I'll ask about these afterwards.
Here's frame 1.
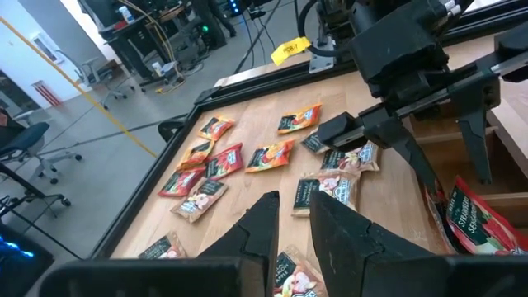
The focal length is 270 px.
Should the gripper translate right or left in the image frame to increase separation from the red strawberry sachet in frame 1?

left

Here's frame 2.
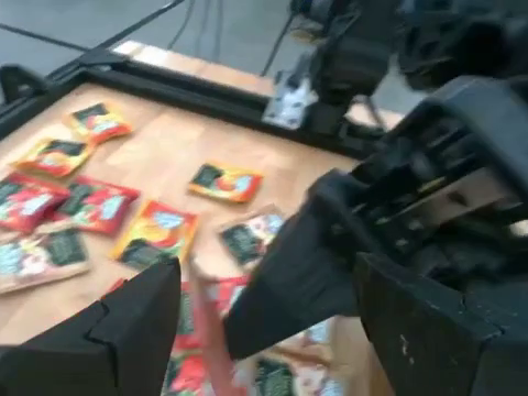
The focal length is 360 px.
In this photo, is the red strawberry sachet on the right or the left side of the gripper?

left

